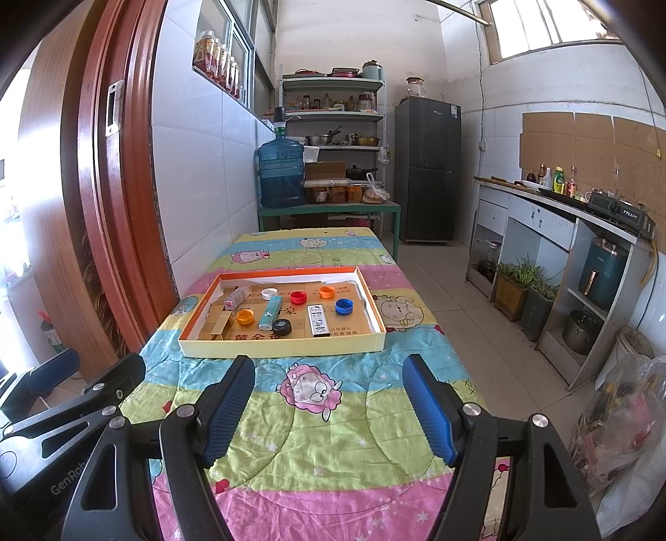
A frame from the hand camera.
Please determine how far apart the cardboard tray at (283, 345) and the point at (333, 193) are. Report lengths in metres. About 1.265 m
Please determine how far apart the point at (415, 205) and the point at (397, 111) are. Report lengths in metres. About 1.030 m
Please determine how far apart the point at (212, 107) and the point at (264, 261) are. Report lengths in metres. About 0.546 m
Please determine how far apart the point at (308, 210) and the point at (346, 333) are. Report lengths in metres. About 1.119 m
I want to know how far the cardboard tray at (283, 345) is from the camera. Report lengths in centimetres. About 33.5 cm
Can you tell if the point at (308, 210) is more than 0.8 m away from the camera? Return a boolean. True
